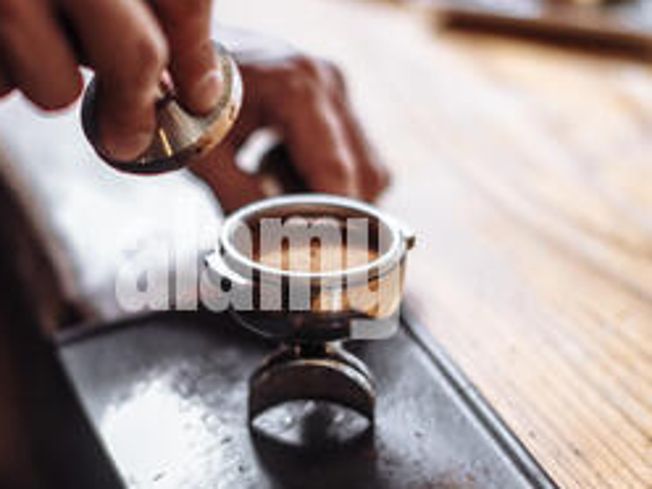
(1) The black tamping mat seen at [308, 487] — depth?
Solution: 67.1 cm
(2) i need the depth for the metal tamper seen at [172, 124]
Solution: 64.2 cm
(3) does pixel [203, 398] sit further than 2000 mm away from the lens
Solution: No
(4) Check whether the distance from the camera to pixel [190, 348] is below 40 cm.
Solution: No
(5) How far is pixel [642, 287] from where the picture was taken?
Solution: 80.1 cm
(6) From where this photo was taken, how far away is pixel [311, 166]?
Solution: 79.4 cm
